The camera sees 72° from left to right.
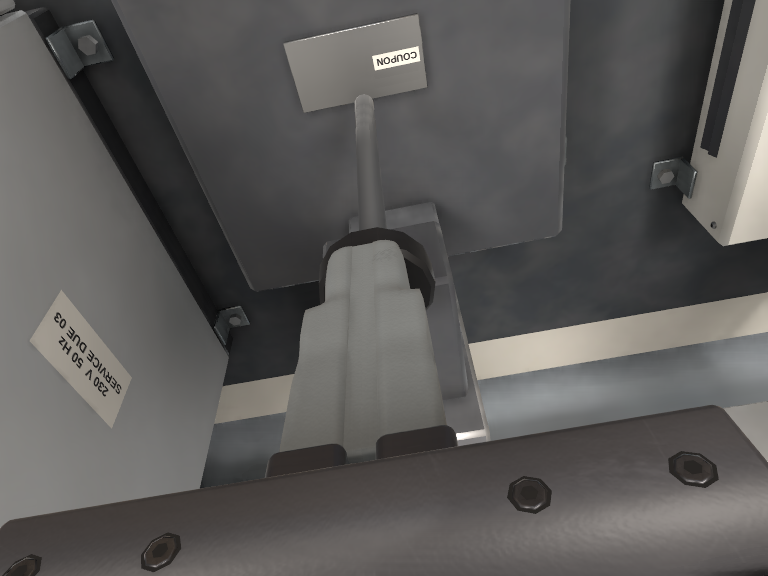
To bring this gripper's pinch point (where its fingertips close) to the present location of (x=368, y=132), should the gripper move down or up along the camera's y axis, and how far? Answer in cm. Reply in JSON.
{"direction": "up", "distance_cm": 6.9}

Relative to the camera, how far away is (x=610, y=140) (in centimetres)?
41.9

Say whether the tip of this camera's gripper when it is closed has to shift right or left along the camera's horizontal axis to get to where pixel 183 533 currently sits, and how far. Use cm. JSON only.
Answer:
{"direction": "left", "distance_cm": 2.1}

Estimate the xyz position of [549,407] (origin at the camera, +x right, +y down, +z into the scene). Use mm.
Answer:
(191, 138, 604)

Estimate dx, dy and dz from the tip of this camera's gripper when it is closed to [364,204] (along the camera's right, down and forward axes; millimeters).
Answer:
(-4, -30, 37)

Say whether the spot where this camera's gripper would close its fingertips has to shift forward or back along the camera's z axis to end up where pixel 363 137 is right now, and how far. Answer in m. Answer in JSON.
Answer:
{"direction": "forward", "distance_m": 0.079}

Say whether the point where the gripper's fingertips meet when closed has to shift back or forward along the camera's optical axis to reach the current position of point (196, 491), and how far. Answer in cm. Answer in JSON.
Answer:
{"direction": "back", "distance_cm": 8.5}

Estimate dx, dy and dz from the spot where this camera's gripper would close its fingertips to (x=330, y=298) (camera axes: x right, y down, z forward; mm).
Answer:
(-9, 3, -30)

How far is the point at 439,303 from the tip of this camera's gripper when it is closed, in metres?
0.050

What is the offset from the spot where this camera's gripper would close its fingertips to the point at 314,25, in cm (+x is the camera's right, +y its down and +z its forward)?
(-3.4, -14.1, 13.0)

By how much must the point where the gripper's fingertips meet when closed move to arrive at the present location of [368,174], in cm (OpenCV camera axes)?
(-0.3, -4.4, 5.3)

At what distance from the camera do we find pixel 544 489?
0.191 feet

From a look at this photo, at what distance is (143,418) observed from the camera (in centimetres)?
35.6

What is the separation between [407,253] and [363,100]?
0.467ft

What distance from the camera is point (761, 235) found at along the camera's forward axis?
39.5cm

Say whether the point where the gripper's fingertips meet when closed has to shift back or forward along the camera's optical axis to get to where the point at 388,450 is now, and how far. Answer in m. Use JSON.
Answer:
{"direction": "back", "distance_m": 0.075}

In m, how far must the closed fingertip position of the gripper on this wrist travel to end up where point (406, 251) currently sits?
0.014

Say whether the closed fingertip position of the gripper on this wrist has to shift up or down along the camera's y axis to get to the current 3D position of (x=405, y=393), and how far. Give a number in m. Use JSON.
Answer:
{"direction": "down", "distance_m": 0.019}
